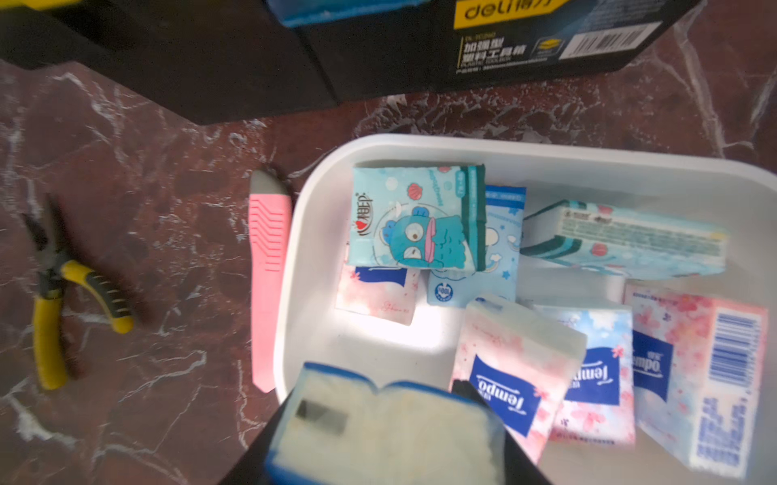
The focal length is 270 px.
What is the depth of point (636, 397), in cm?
15.0
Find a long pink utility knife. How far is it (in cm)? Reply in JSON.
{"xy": [271, 201], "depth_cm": 20.7}
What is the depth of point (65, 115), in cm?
26.3
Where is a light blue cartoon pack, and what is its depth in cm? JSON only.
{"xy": [419, 207], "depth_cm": 14.5}
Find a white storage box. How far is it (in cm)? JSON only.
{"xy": [629, 187], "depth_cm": 14.0}
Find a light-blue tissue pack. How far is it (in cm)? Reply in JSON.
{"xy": [454, 287], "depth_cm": 16.8}
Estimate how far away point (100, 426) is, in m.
0.237
